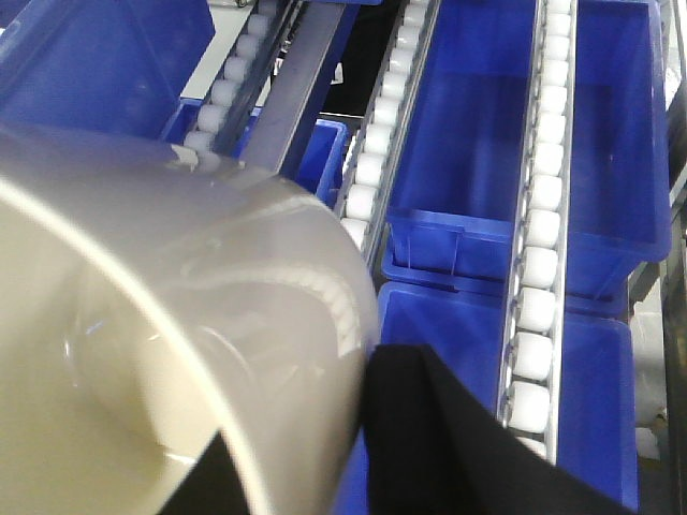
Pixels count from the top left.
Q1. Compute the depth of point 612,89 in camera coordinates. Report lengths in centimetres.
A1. I'd estimate 91.3 cm.

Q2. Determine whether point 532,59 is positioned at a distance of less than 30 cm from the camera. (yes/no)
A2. no

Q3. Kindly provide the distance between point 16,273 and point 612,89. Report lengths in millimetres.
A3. Around 966 mm, point to point.

